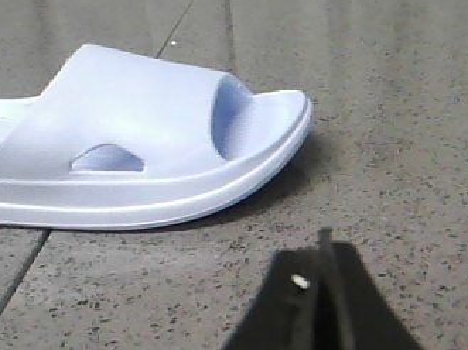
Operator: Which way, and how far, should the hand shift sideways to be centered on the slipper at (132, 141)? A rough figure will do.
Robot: That's 79 millimetres left.
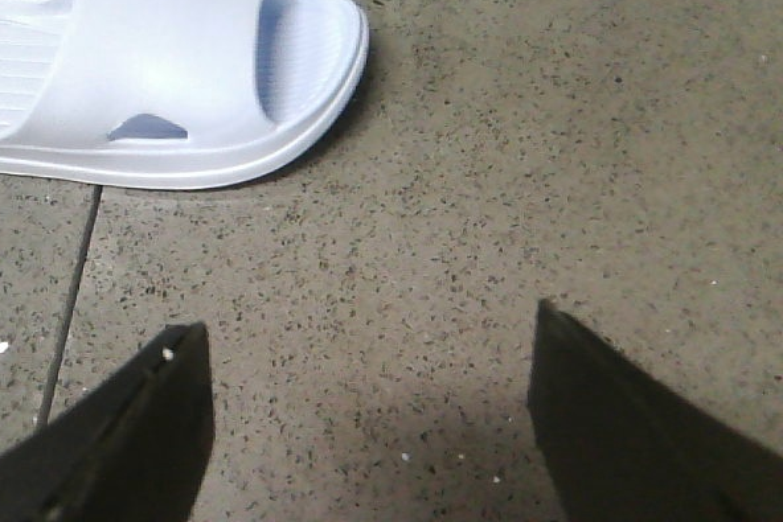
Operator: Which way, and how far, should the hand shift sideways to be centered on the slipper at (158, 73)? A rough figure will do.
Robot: That's 83 millimetres left.
